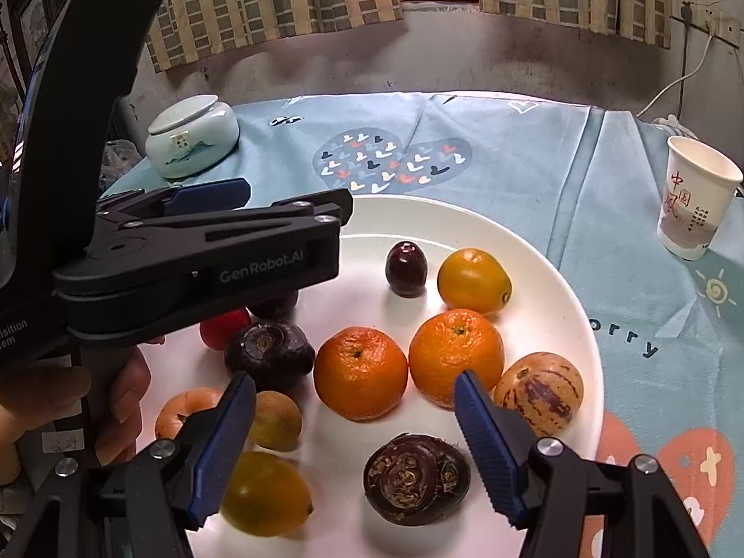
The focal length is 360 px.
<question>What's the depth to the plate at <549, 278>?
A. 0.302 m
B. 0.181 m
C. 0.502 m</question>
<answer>B</answer>
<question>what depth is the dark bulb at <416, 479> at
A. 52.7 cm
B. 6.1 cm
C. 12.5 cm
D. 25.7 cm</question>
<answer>C</answer>
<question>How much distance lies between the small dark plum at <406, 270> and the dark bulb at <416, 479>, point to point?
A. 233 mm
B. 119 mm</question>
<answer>B</answer>
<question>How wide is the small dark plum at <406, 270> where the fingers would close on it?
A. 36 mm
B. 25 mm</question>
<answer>B</answer>
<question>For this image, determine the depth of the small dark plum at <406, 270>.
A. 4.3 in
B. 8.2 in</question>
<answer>B</answer>
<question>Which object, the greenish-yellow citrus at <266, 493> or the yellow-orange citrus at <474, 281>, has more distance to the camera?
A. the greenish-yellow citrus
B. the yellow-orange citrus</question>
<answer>B</answer>
